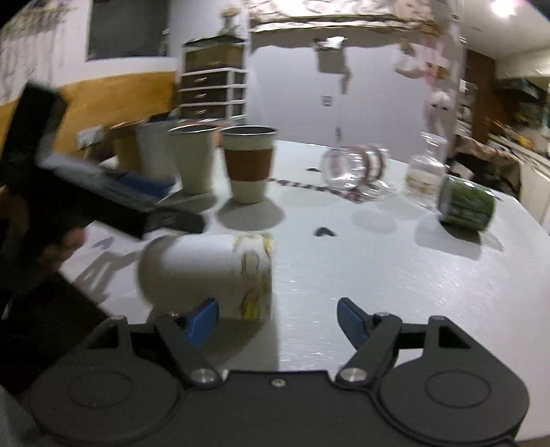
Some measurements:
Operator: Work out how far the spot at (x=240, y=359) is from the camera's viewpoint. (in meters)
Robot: 0.165
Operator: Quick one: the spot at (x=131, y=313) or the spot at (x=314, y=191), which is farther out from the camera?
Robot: spot at (x=314, y=191)
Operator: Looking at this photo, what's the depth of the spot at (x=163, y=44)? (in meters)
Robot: 1.228
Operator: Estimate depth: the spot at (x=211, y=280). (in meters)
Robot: 0.155
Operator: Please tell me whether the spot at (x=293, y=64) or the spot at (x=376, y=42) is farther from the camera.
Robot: spot at (x=293, y=64)
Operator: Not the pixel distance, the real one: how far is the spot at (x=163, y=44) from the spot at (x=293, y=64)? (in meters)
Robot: 0.953
